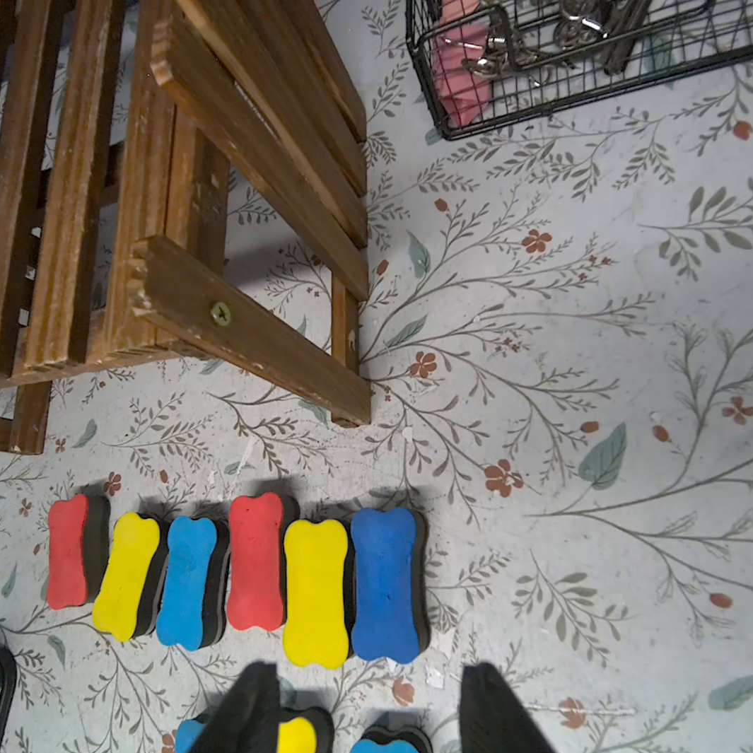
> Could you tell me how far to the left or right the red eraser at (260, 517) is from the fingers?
Just about 6.8cm to the left.
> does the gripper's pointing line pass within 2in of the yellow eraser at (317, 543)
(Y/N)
N
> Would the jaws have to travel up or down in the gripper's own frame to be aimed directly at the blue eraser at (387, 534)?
It's down.
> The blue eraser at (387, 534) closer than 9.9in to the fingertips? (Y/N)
Y
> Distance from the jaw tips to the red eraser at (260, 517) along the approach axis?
16.2cm in the pointing direction.
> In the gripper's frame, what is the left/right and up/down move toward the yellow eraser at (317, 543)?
It's 3.3cm to the left and 8.8cm down.
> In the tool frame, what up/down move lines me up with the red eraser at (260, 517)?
Go 8.6cm down.
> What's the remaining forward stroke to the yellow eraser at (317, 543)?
Estimated 14.3cm.
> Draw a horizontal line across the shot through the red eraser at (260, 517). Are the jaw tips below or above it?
In the shot, the jaw tips are below the red eraser at (260, 517).
